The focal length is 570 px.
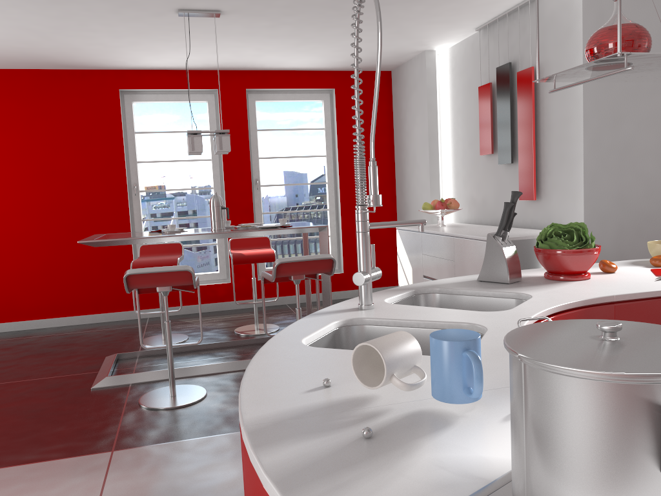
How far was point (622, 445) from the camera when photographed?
46 cm

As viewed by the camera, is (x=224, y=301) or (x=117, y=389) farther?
(x=224, y=301)

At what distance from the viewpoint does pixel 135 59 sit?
5480 mm

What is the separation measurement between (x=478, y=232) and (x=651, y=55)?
2523mm

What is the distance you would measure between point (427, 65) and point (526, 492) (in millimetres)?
5631

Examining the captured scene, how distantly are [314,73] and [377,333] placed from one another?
528 centimetres

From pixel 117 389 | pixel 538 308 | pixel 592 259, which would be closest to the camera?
pixel 538 308

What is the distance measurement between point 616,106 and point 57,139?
507cm

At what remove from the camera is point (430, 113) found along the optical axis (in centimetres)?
577

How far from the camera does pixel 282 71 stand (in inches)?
248

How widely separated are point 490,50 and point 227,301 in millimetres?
3694

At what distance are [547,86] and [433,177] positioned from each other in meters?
1.76

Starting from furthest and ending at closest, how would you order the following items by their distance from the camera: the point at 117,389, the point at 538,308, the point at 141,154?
the point at 141,154 > the point at 117,389 > the point at 538,308

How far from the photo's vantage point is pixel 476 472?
0.71m

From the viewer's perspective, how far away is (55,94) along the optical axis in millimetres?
5742

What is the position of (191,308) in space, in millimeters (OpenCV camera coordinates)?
(-1515, 657, 6234)

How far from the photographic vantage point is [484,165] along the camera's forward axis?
17.0 feet

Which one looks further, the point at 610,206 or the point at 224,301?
the point at 224,301

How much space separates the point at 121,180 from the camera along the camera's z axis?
5965 mm

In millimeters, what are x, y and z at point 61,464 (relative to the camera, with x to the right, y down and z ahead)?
(-1296, 1041, 2759)

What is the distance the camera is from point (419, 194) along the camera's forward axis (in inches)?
240

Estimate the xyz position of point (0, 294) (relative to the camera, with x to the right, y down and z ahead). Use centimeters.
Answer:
(-332, 46, 576)

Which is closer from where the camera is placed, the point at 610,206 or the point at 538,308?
the point at 538,308
